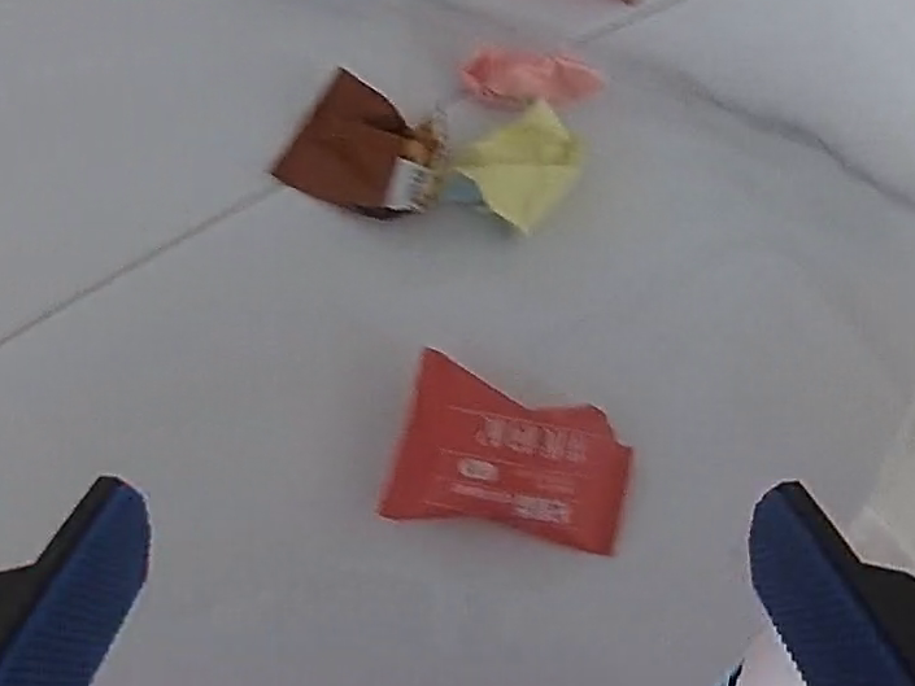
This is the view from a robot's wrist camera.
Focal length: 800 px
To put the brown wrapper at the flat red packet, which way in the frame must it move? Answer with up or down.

down

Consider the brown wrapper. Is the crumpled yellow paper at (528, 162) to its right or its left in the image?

right

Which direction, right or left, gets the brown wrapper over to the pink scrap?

right

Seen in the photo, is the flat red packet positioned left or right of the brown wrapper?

right

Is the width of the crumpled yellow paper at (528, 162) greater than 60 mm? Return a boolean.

false

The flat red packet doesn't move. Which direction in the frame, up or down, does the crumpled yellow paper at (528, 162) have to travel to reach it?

down

